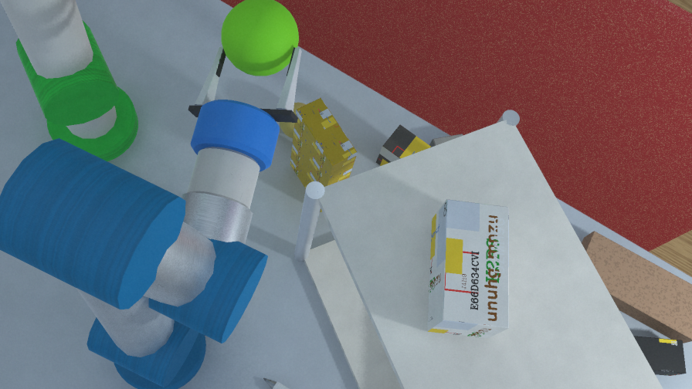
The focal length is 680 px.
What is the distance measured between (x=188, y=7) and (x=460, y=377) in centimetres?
76.4

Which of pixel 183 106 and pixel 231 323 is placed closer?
pixel 231 323

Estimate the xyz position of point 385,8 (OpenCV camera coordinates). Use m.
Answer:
(0.083, -0.399, 1.449)

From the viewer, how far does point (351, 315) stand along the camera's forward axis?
0.969 m

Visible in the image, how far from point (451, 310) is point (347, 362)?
0.337 m

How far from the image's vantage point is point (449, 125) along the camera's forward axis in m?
1.692

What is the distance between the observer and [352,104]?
1.103m

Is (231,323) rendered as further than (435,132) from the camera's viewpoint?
No

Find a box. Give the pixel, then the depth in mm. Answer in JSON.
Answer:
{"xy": [469, 269], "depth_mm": 672}

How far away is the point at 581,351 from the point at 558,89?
76.8cm

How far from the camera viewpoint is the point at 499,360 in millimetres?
710

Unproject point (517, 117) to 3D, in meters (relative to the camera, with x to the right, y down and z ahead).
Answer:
(0.207, -0.093, 0.817)

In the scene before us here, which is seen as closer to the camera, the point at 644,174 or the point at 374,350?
the point at 374,350

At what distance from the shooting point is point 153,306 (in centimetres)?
61.3

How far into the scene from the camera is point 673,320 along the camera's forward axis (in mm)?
998

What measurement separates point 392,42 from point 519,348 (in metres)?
0.967

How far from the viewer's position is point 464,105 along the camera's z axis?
1.587m

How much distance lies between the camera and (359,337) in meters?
0.959
